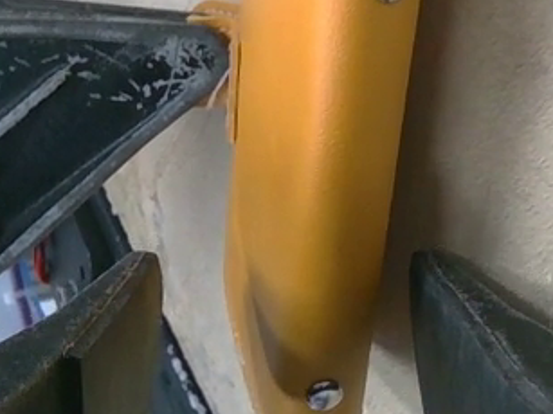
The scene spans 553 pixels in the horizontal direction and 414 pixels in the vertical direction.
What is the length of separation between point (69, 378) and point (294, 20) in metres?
0.063

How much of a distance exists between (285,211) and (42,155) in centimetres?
6.9

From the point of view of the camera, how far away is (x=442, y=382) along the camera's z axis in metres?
0.121

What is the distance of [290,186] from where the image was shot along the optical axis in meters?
0.132

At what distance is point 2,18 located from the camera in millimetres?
163

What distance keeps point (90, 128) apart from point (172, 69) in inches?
0.90

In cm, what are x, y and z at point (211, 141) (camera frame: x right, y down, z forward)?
(-1.9, -1.9, 23.1)

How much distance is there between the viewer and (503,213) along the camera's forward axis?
0.434 ft

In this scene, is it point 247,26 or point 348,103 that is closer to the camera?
point 348,103

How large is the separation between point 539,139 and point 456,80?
0.068ft

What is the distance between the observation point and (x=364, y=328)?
14.5cm

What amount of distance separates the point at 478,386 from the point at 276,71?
61 mm

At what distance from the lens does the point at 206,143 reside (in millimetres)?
234

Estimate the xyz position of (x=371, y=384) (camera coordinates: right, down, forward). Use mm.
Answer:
(22, 40, 178)

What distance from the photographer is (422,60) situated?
0.143 meters

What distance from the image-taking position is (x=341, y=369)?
14.5 centimetres

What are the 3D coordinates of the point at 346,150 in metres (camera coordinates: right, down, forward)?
(0.011, -0.009, 0.124)

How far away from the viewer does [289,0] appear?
121mm
